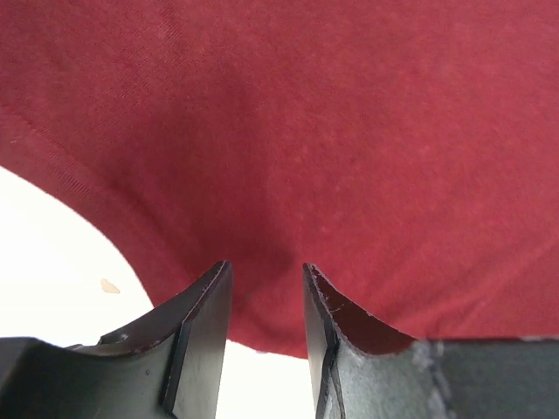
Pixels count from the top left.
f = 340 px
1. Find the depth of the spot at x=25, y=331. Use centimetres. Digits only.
16.4
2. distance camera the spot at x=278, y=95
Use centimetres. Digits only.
13.6
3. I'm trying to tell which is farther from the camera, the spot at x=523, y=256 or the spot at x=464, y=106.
spot at x=523, y=256
